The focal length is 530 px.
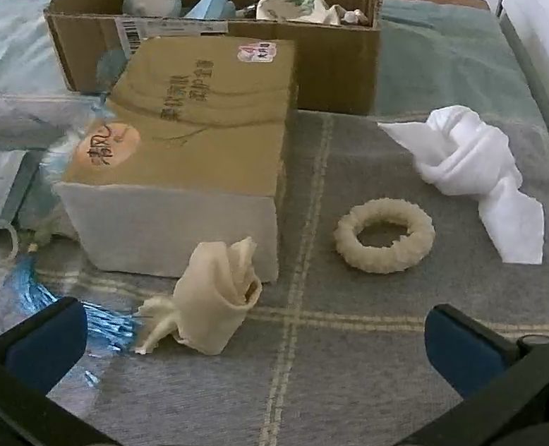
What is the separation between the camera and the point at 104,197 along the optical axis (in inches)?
8.41

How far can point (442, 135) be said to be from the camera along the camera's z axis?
255mm

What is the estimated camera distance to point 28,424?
6.3 cm

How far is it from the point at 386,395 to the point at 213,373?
73 millimetres

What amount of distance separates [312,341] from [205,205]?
0.075m

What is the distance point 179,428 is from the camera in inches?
7.83

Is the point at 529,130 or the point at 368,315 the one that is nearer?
the point at 368,315

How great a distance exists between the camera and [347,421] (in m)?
0.199

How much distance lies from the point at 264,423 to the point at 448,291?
0.105 m

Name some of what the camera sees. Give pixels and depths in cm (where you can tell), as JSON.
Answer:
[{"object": "cream knitted ring", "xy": [386, 233]}, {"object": "blue tassel", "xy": [44, 300]}, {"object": "white cloth", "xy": [471, 159], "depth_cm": 24.2}, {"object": "cream cloth", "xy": [216, 300], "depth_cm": 19.6}, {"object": "open cardboard box", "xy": [323, 63], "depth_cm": 30.7}, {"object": "closed golden carton", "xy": [192, 159], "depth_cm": 21.9}]

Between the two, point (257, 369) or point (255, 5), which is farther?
point (255, 5)

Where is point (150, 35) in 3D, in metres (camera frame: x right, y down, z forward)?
(-0.079, -0.118, 0.313)

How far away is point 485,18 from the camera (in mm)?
435

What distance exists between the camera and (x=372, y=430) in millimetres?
195

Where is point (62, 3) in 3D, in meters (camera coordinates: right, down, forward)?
(-0.151, -0.154, 0.328)

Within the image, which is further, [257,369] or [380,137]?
[380,137]

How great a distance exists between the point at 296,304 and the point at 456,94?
20.0 cm

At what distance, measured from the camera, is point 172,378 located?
0.215m
